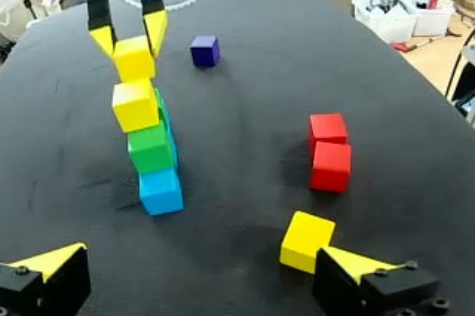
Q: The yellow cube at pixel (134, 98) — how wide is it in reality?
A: Looks like 0.035 m.
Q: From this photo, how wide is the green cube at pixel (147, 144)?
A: 0.034 m, roughly.
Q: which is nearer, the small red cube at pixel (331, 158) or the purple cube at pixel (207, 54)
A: The small red cube is closer to the camera.
